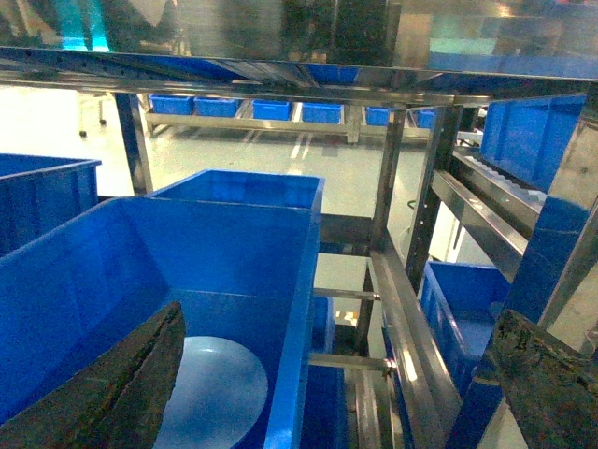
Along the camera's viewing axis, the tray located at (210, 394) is 437 mm out.
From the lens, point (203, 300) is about 613 mm away.
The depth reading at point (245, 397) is 426 mm.
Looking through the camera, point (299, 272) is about 396 mm away.
